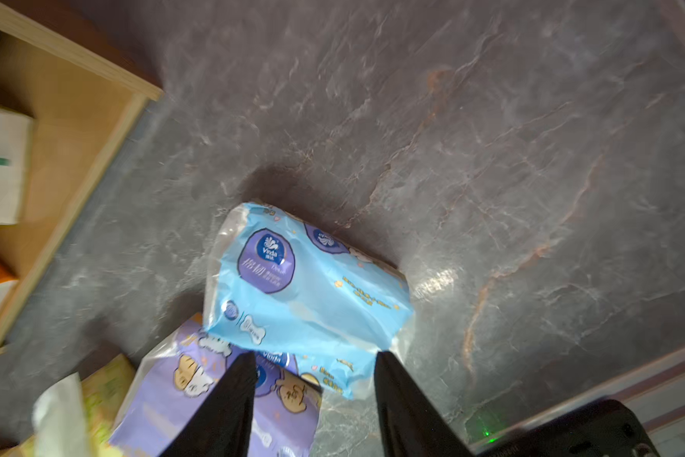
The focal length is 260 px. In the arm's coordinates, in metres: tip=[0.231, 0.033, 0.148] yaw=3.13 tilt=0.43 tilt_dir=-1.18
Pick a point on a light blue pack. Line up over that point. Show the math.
Light blue pack: at (302, 297)
Going straight down, the gripper lands at: (335, 289)
Error right in the image ≈ -0.024 m
Error up in the image ≈ -0.005 m
Image right, in the arm's axes = (cos(yaw), sin(yaw)) = (cos(3.13), sin(3.13)) = (-1.000, 0.012)
Image up, in the arm's axes = (-sin(yaw), cos(yaw)) = (-0.012, -1.000)
Move = error right × image right + error up × image up = -0.024 × (-1.000, 0.012) + (-0.005) × (-0.012, -1.000) = (0.024, 0.005) m
New position = tip + move = (0.231, 0.033) + (0.024, 0.005) = (0.255, 0.038) m
Length of the move = √(0.024² + 0.005²) = 0.025 m
Lined up already (within 0.02 m)? 0.025 ≥ 0.02, so no
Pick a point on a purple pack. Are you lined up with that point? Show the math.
Purple pack: at (181, 371)
Going straight down, the gripper lands at: (335, 289)
Error right in the image ≈ -0.121 m
Error up in the image ≈ -0.067 m
Image right, in the arm's axes = (cos(yaw), sin(yaw)) = (cos(3.13), sin(3.13)) = (-1.000, 0.012)
Image up, in the arm's axes = (-sin(yaw), cos(yaw)) = (-0.012, -1.000)
Move = error right × image right + error up × image up = -0.121 × (-1.000, 0.012) + (-0.067) × (-0.012, -1.000) = (0.122, 0.066) m
New position = tip + move = (0.231, 0.033) + (0.122, 0.066) = (0.353, 0.099) m
Length of the move = √(0.122² + 0.066²) = 0.139 m
Lined up (within 0.02 m)? 0.139 ≥ 0.02, so no
